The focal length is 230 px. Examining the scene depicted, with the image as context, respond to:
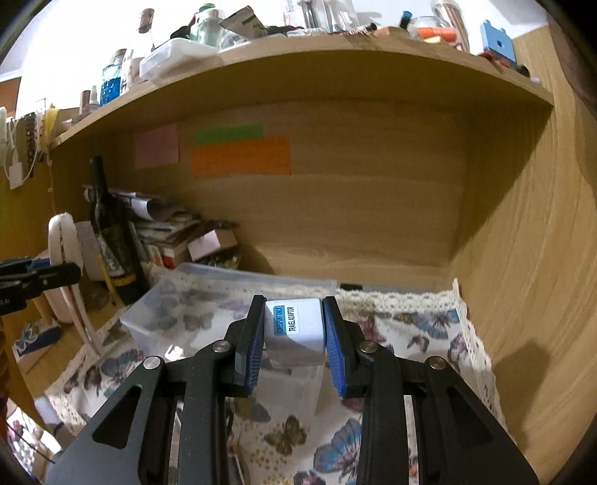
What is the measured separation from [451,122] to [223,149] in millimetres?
412

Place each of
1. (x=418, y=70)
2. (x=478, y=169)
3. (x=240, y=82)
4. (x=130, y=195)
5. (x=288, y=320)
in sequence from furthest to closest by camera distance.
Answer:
(x=130, y=195)
(x=478, y=169)
(x=240, y=82)
(x=418, y=70)
(x=288, y=320)

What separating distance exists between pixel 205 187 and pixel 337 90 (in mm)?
311

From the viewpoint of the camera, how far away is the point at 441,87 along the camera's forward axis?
16.4 centimetres

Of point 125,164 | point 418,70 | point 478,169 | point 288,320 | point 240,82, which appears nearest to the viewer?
point 288,320

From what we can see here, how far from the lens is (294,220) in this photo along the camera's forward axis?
0.42 meters

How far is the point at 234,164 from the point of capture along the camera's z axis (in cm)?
40.1

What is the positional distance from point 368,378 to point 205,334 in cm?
30.6

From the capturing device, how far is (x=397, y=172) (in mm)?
342

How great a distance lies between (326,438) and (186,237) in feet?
1.30

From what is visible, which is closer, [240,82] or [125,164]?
[240,82]

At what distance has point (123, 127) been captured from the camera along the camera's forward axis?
0.30 metres

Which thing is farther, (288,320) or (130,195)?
(130,195)

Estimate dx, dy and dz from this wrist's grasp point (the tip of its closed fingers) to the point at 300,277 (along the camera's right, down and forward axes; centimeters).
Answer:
(1.6, 2.5, 34.3)

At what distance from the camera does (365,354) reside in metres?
0.07

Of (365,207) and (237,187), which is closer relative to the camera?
(365,207)

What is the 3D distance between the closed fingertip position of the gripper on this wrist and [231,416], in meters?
0.18

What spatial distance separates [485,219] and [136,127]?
640 mm

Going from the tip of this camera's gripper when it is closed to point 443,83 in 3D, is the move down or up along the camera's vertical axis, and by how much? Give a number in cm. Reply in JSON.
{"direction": "up", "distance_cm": 20.3}

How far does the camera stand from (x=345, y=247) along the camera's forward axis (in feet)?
1.39

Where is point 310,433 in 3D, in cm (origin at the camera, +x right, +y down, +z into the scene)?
(1.9, 19.3, 18.3)

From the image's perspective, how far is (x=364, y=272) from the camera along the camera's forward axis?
1.423 feet

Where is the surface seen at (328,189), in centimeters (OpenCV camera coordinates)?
(6.2, -10.0, 38.5)

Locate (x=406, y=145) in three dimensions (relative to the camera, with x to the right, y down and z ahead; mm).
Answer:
(186, -167, 318)

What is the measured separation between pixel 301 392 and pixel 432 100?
424mm

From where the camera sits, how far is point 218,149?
39.3 cm

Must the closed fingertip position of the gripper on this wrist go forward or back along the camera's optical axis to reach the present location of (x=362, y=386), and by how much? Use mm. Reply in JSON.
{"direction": "back", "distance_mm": 66}
